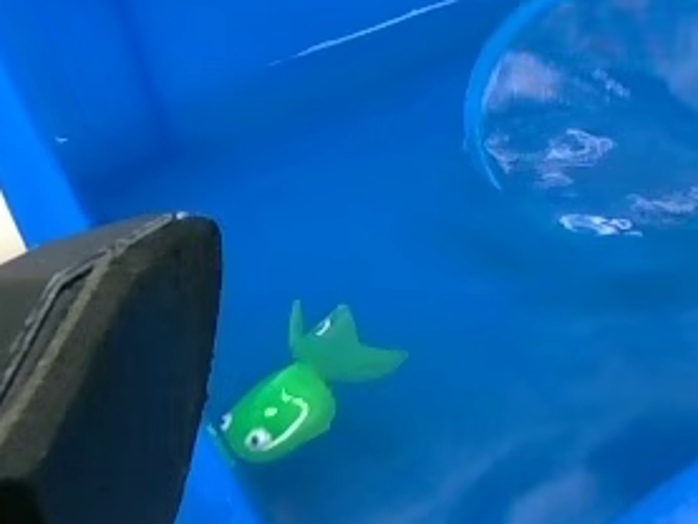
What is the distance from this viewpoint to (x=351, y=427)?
200mm

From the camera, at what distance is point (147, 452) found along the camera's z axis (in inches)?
3.14

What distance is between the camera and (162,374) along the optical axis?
0.273 feet

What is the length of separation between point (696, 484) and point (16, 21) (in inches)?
7.27

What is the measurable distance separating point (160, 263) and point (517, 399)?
0.430ft

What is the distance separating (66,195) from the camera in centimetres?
17.5

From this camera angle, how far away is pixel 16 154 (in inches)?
7.25

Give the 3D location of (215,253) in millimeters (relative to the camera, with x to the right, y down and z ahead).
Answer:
(-13, -1, 101)

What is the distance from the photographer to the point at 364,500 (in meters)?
0.190

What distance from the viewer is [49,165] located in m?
0.181

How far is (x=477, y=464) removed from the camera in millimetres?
193

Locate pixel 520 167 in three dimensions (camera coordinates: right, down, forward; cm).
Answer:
(4.0, -2.2, 23.1)

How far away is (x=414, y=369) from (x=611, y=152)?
2.80 inches

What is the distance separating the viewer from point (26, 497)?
0.063 metres

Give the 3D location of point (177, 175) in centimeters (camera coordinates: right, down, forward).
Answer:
(-4.4, -2.3, 26.5)
